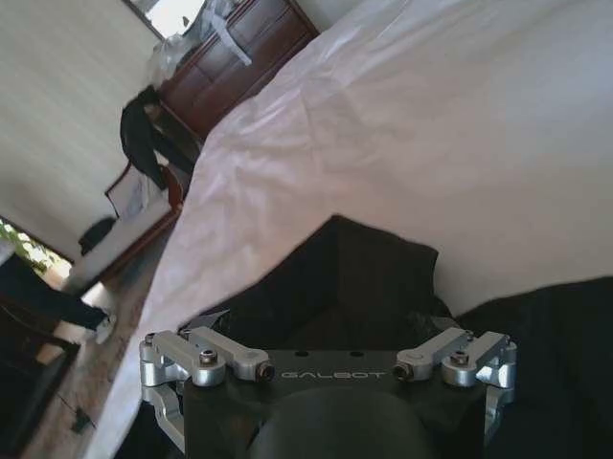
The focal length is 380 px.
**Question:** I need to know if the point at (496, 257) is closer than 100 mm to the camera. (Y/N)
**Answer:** N

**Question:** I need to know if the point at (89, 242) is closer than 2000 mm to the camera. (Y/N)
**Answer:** N

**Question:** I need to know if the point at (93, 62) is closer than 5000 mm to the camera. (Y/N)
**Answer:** Y

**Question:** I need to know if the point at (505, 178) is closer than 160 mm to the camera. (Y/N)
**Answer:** N

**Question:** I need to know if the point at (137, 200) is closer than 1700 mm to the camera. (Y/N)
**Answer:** N

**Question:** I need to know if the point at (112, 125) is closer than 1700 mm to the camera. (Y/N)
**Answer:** N

